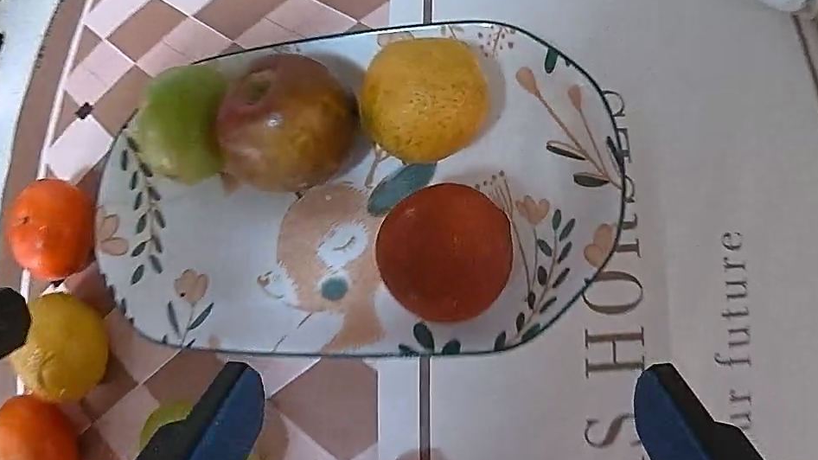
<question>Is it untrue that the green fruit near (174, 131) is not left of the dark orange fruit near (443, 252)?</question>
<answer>yes</answer>
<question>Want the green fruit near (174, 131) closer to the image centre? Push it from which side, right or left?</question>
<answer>left</answer>
